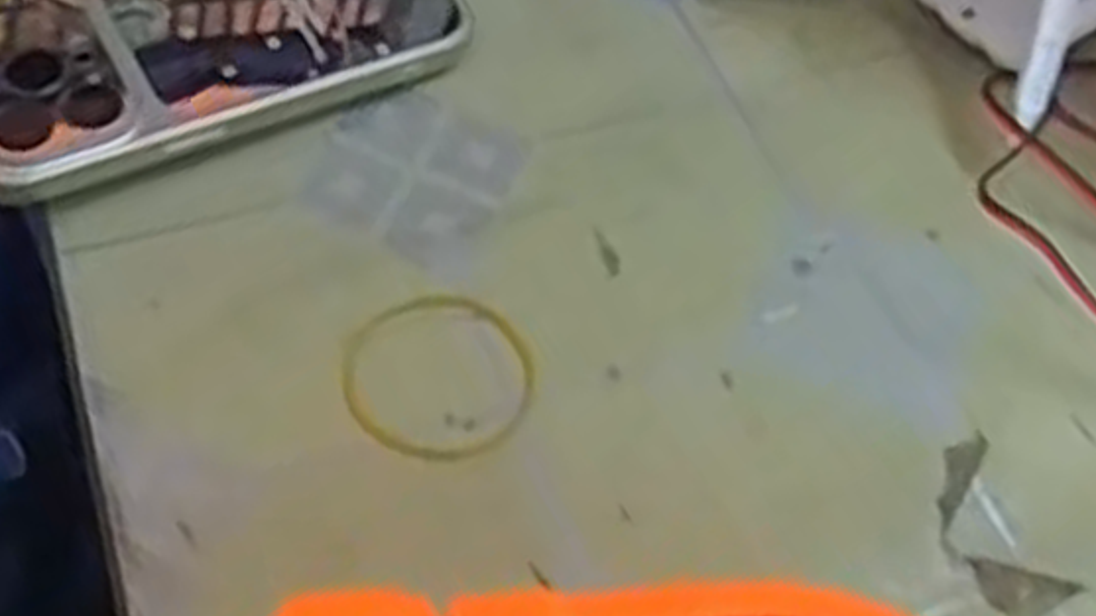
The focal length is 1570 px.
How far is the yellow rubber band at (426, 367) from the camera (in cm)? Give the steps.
Edges: (339, 374), (537, 374)
Physical size ≈ 5.0 cm
Size in pixels = 537 - 339 = 198 px
Distance from the camera = focal length × physical size / size in pixels = 1570 × 5.0 / 198 = 39.6 cm
